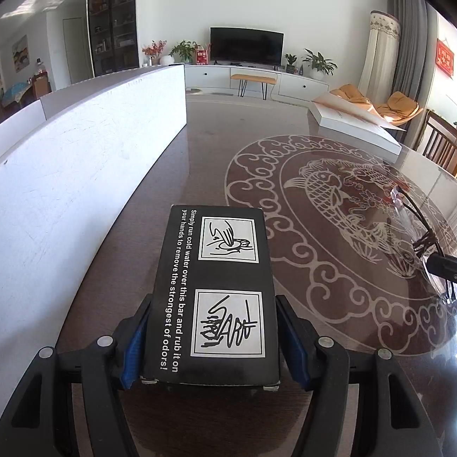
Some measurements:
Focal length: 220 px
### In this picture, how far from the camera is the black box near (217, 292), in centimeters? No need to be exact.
10

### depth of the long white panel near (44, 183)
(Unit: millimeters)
85

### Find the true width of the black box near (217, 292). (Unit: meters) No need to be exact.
0.06

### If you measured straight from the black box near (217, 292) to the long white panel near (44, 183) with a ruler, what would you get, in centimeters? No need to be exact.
11

